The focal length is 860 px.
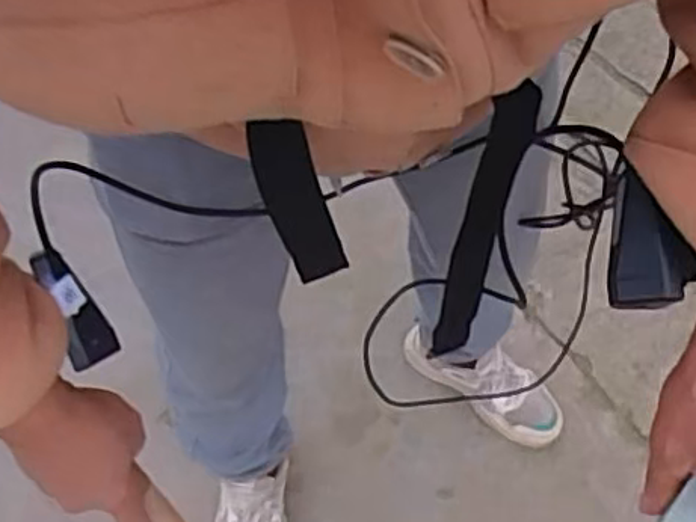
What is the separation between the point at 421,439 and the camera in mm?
1214

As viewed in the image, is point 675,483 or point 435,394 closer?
point 675,483

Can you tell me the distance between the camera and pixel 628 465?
1.19 m

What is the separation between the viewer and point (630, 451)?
1205 mm

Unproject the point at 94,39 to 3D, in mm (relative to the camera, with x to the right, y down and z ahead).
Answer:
(-78, -68, 262)

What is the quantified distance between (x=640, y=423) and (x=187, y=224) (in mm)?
859

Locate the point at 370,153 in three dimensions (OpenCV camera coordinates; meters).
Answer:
(0.013, -0.063, 0.502)

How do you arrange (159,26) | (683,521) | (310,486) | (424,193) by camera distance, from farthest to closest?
(310,486) → (424,193) → (683,521) → (159,26)

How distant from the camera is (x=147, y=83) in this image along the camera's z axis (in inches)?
11.04

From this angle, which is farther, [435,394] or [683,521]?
[435,394]

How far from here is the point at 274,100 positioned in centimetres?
30.6

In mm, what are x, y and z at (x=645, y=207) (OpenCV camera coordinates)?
(141, -25, 414)

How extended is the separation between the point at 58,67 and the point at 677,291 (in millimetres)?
295

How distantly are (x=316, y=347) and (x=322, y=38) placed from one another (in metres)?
1.02

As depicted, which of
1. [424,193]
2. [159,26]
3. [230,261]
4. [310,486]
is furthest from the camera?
[310,486]

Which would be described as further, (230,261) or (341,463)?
(341,463)

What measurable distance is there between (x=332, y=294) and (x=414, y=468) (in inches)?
11.25

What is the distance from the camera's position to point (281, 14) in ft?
0.90

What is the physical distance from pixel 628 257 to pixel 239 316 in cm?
42.3

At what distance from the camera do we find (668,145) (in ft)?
1.28

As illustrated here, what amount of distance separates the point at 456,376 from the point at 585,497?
0.771 ft

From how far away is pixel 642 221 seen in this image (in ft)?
1.36

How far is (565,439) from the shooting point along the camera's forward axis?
122.3 centimetres
